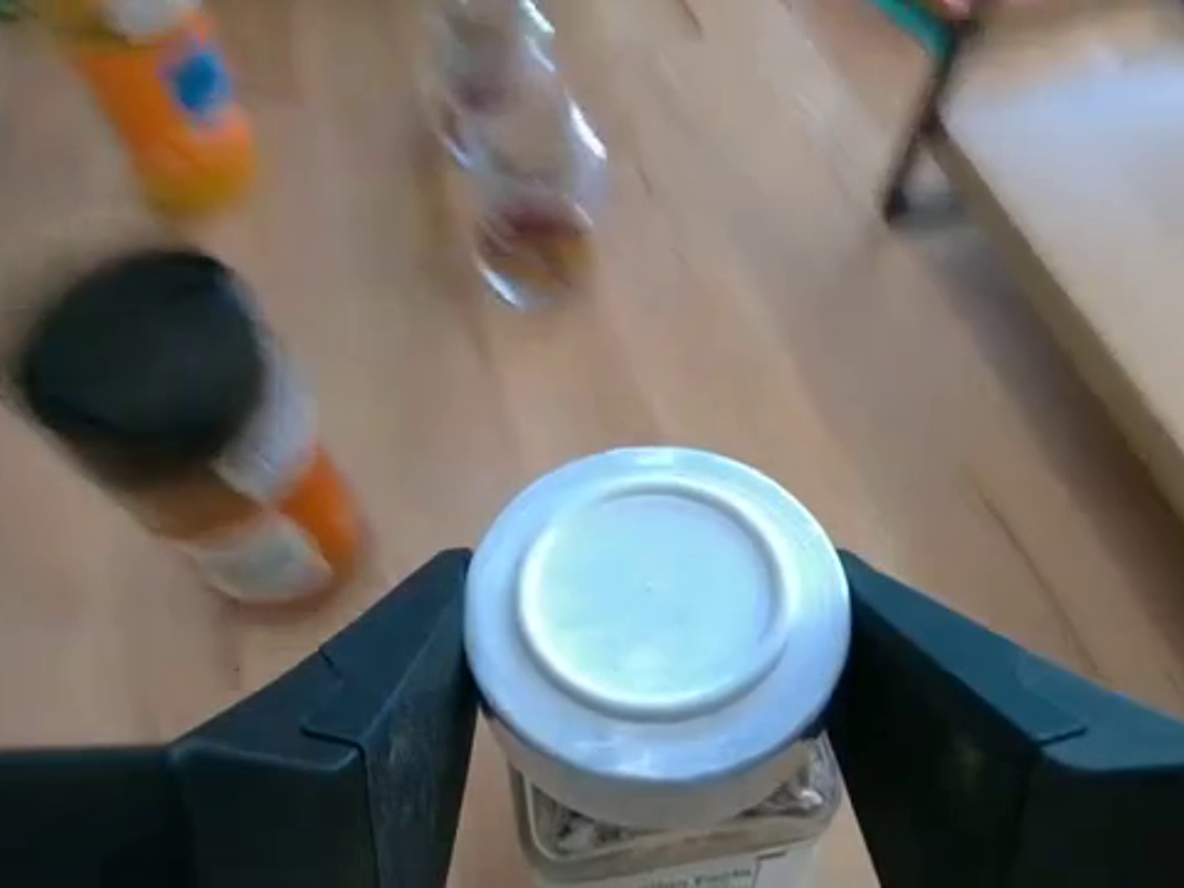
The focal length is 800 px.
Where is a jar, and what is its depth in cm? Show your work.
Location: (662, 600)
Opposite edges: (472, 668), (842, 668)
Span in pixels = 842 - 472 = 370 px
True span ≈ 3.7 cm
Depth = focal length · true span / span in pixels = 800 · 3.7 / 370 = 8.0 cm
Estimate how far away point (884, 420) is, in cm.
25.4
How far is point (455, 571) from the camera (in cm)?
9.7
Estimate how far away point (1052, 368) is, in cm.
26.4
